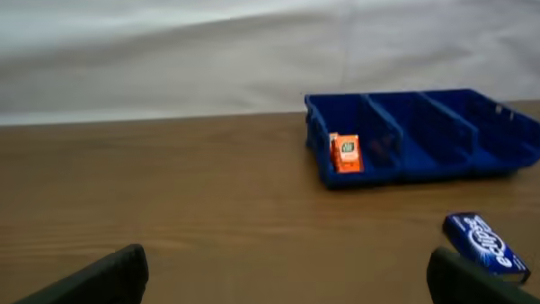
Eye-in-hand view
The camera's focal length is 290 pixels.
How far left or right of the fingertips is the blue tray near <440, 134> in cm?

Right by 21.7cm

Along the gripper's pointing direction, would the blue tray near <440, 134> lie beyond a 20cm advance? Answer yes or no.

Yes

Where is the orange box near <348, 163> left-right relative to the gripper fingers, and how far in cm?

Right by 7.2cm

How close are the fingertips to the blue pack near <472, 236>, distance-wise in cm?

Roughly 27.8cm

Distance the end effector must still advance to draw level with the orange box near <348, 163> in cm?

Roughly 28.3cm

